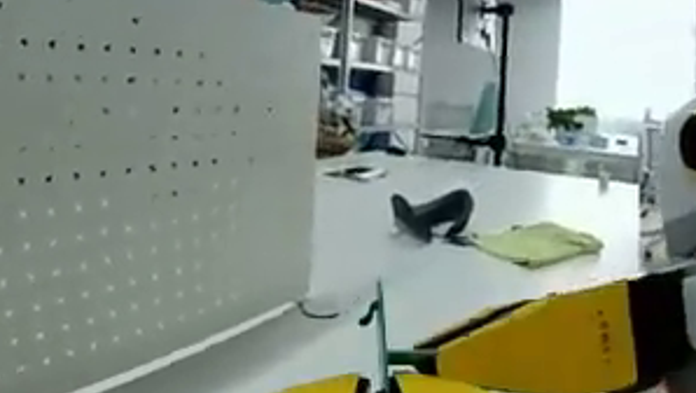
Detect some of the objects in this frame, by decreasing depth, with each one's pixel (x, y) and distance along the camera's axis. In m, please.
green potted plant: [564, 125]; 3.939 m
yellow-green cloth: [543, 244]; 0.915 m

